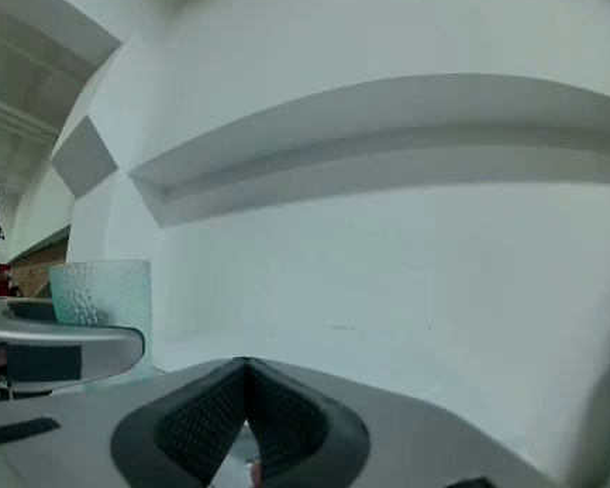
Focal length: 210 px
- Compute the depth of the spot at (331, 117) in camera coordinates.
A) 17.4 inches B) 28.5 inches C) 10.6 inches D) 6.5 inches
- A)
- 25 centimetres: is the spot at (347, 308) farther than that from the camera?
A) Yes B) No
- A)
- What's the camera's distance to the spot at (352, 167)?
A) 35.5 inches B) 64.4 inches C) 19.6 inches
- C)
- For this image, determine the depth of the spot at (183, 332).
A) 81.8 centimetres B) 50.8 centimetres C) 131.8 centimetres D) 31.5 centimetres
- B)
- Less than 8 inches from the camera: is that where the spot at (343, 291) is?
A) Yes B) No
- B)
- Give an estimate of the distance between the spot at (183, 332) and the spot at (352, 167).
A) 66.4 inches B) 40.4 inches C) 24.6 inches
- C)
